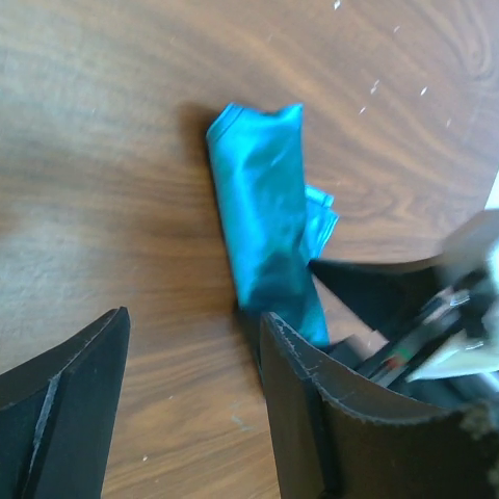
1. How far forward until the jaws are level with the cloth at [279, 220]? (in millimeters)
Roughly 103 mm ahead of the tips.
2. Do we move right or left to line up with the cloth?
Right, no doubt.
